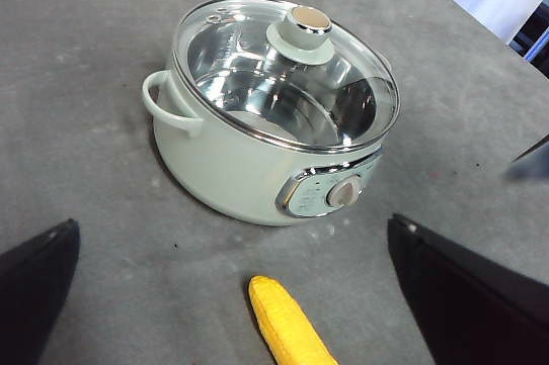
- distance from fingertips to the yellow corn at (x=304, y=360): 27.0 cm
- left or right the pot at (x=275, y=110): right
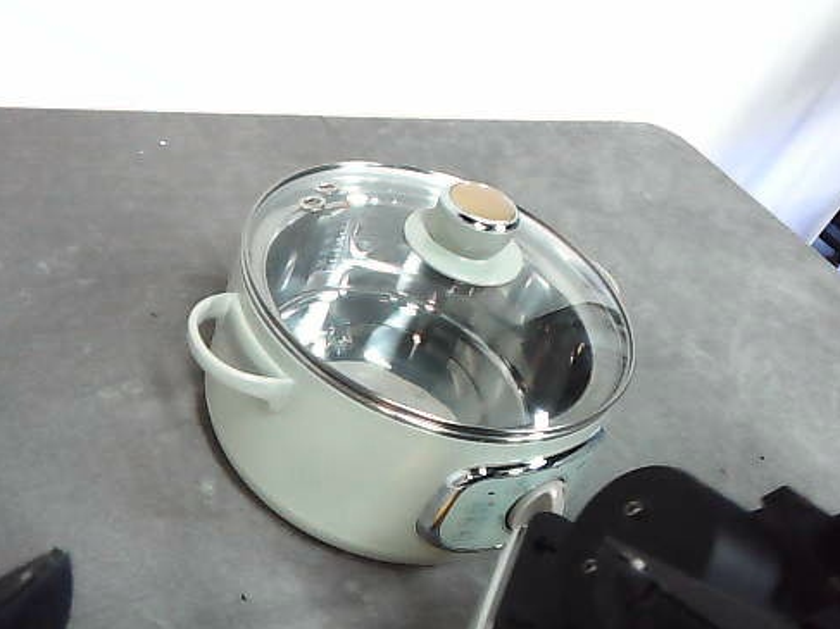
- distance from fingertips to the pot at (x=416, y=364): 43.6 cm
